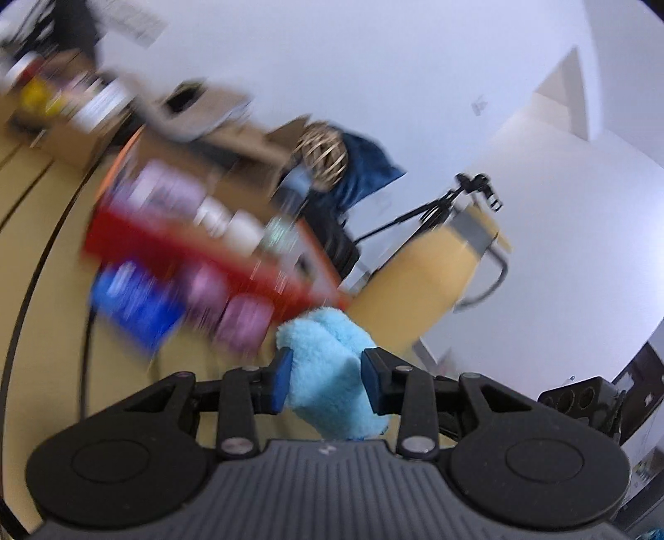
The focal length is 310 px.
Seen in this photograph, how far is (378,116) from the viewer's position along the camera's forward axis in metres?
1.048

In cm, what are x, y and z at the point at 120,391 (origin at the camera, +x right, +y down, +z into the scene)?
(-14.9, 8.0, 17.3)

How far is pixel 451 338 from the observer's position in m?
2.215

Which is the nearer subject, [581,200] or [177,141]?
[177,141]

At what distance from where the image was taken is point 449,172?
138.6 cm

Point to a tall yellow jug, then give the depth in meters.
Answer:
[427,274], 0.477 meters

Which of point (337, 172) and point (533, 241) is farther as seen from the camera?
point (533, 241)

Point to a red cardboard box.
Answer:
(198,241)

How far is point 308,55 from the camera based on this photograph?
802 millimetres

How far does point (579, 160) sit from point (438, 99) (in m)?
1.804

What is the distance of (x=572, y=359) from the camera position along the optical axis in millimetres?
1599

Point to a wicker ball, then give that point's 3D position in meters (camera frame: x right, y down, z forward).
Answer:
[321,154], at (-0.025, -0.387, 0.906)

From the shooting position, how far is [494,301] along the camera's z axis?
6.789ft

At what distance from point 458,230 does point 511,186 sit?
2.233 m

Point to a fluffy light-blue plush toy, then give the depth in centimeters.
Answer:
(327,366), 14.2 centimeters

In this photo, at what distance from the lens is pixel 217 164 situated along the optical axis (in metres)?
0.458

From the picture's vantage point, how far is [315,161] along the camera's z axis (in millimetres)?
911

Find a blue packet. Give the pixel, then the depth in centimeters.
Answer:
[132,303], 20.9 centimeters

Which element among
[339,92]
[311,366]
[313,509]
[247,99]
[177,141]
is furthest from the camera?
[339,92]

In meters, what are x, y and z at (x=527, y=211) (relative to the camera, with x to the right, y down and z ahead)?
(1.560, -0.537, 2.041)

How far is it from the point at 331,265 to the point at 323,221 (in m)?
0.097

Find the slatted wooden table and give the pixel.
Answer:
(49, 299)

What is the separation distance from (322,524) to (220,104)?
0.701m
